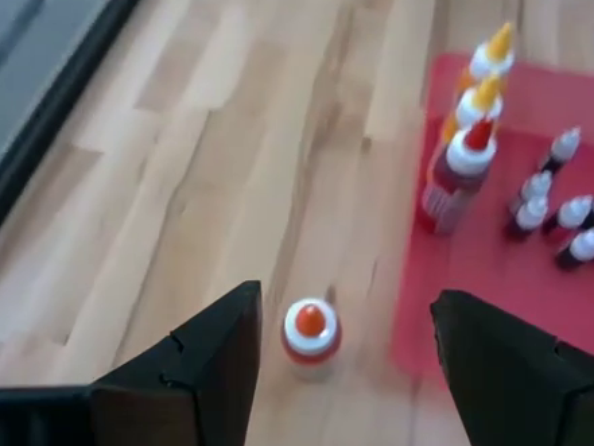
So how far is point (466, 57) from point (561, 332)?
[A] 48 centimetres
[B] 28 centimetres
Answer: [B] 28 centimetres
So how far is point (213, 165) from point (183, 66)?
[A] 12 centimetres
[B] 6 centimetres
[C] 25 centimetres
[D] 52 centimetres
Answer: [A] 12 centimetres
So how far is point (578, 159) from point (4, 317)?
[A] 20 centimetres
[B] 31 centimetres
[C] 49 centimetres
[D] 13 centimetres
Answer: [C] 49 centimetres
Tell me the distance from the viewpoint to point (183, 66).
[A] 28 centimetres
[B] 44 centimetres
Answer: [B] 44 centimetres
